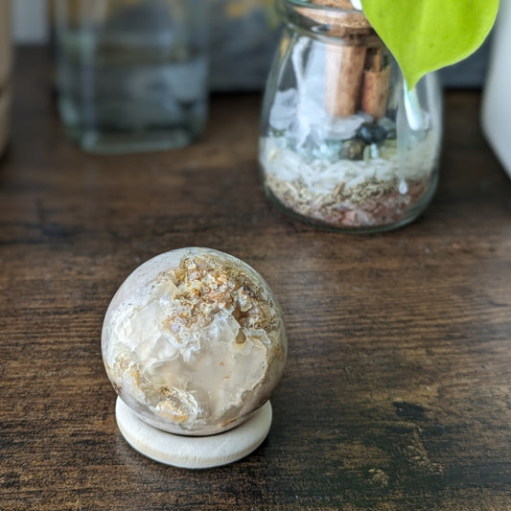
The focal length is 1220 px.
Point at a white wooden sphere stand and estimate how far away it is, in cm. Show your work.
Position in the image: (194, 445)
Edge pixels: (123, 435), (261, 441)
Apparent span = √((261 - 123)² + (441 - 435)²) = 138 px
True span ≈ 4.2 cm
Distance from the camera = focal length · true span / apparent span = 1220 · 4.2 / 138 = 37.1 cm
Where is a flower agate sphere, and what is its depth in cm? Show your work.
Position in the image: (194, 342)
Edge pixels: (190, 248), (197, 434)
Apparent span = √((197 - 190)² + (434 - 248)²) = 186 px
True span ≈ 5.4 cm
Distance from the camera = focal length · true span / apparent span = 1220 · 5.4 / 186 = 35.4 cm
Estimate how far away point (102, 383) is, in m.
0.40
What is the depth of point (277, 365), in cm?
36.3
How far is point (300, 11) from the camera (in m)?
0.47
